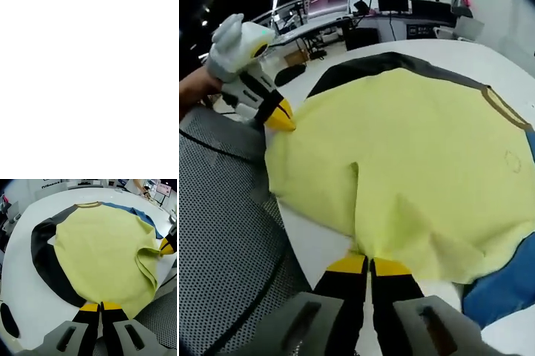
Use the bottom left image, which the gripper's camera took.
depth of the shirt near (100, 256)
A rough figure will do. Spell it out. Six inches.
Does the point at (62, 286) or the point at (104, 255) sit farther from the camera? The point at (104, 255).
What's the 3D distance the point at (62, 286) to the point at (63, 212)? A rough figure will do. Spell it out. Eleven inches.
The point at (63, 212) is how far from the camera? A rough figure will do. Spell it out. Ten inches.
Compute the depth of the point at (146, 290) in camera coordinates. A rough figure will do. Spell it out. Five inches.
The point at (94, 239) closer than 10 inches to the lens? Reply YES or NO. YES.
Report the depth value at the point at (100, 270). A rough figure will do. Spell it out. Six inches.
